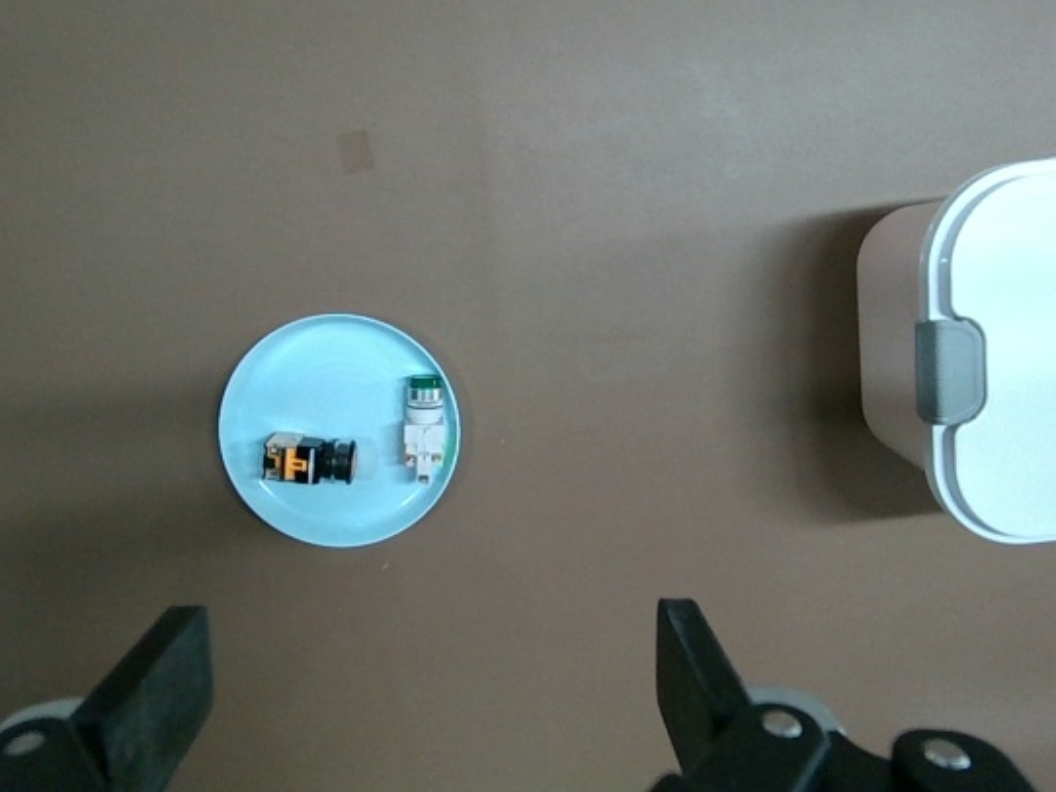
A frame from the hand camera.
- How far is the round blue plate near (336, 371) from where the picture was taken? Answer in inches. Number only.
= 23.2
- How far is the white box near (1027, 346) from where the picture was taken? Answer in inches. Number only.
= 17.9
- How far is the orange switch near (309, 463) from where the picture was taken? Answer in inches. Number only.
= 22.5
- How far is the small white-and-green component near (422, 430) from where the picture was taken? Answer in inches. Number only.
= 22.4
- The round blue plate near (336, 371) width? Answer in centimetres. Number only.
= 18.8
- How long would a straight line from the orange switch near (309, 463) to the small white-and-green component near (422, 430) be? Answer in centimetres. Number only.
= 8.9
